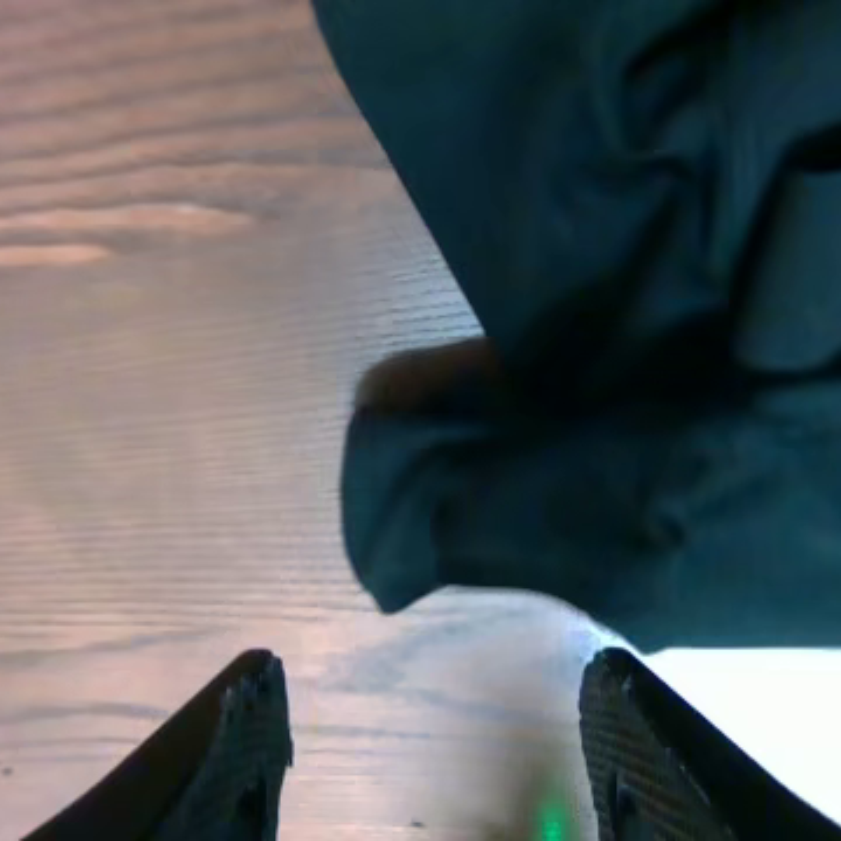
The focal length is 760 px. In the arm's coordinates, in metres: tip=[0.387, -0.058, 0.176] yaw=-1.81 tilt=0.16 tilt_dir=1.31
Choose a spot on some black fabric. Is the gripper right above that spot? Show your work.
Black fabric: pixel (800, 213)
Spot straight below the gripper: (518, 299)
Offset right in the picture ≈ 0.071 m
Offset up in the picture ≈ 0.037 m
Picture right, in the arm's axes = (cos(yaw), sin(yaw)) = (cos(-1.81), sin(-1.81)) = (-0.237, -0.972)
Picture up, in the arm's axes = (-sin(yaw), cos(yaw)) = (0.972, -0.237)
Move = offset right * picture right + offset up * picture up = 0.071 * (-0.237, -0.972) + 0.037 * (0.972, -0.237) = (0.019, -0.078) m
Goal = tip + move = (0.387, -0.058) + (0.019, -0.078) = (0.406, -0.136) m
Length of the move = sqrt(0.019^2 + (-0.078)^2) = 0.080 m
Lined up (within 0.02 m)? 0.080 >= 0.02, so no
